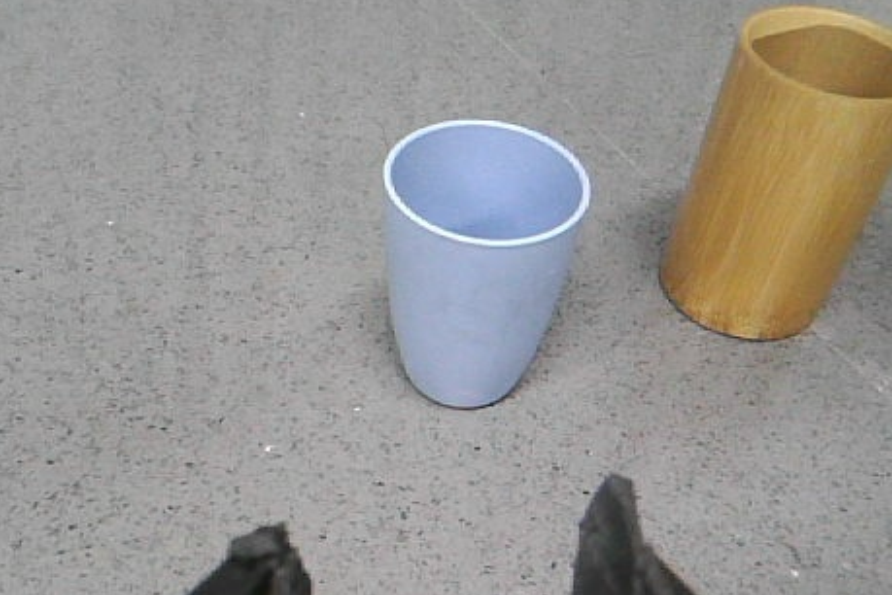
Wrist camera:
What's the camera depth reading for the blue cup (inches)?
16 inches

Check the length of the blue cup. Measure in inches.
5 inches

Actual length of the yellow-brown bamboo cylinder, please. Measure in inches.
6 inches

